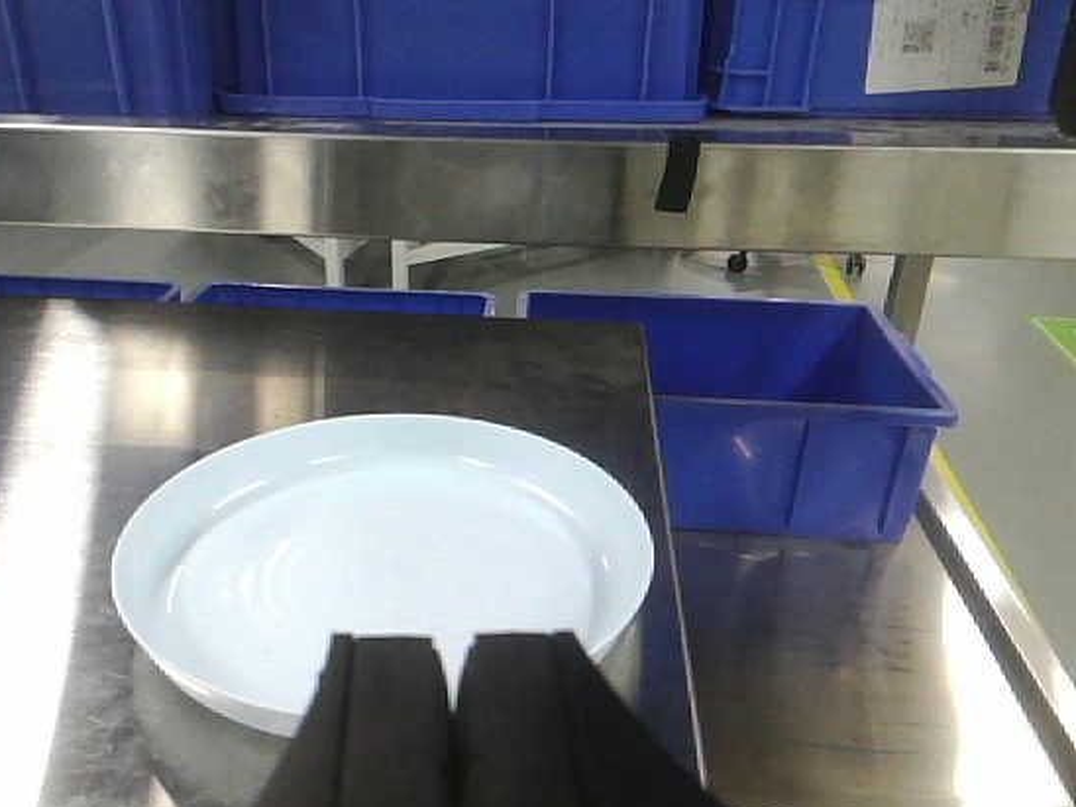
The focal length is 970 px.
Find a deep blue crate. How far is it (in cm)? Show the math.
Position in the image: (511, 59)
Edges: (238, 60), (698, 60)
Size in pixels = 698 - 238 = 460 px
Physical size ≈ 33.3 cm
Distance from the camera = focal length * physical size / size in pixels = 970 * 33.3 / 460 = 70.2 cm
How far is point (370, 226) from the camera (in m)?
0.566
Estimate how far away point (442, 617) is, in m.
0.323
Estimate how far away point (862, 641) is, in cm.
85.5
